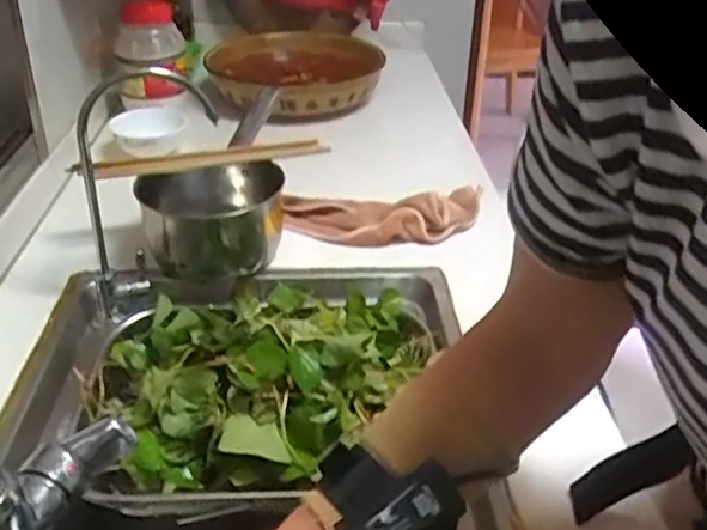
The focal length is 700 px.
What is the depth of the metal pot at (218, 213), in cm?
78.2
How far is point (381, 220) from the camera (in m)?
0.827
